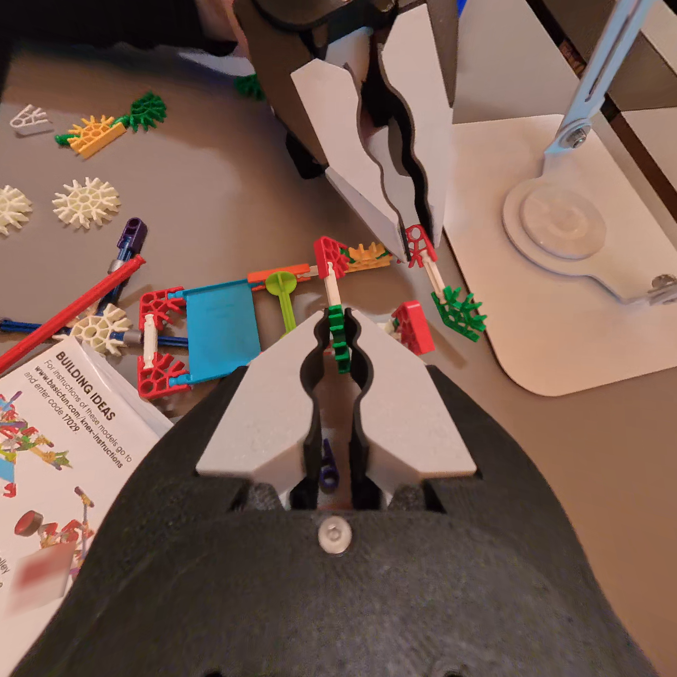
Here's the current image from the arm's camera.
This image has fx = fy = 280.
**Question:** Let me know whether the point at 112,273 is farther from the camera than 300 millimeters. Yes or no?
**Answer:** no

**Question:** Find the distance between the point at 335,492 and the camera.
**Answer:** 148 millimeters

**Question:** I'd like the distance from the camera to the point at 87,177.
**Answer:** 200 millimeters

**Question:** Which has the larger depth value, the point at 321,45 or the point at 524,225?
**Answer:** the point at 524,225

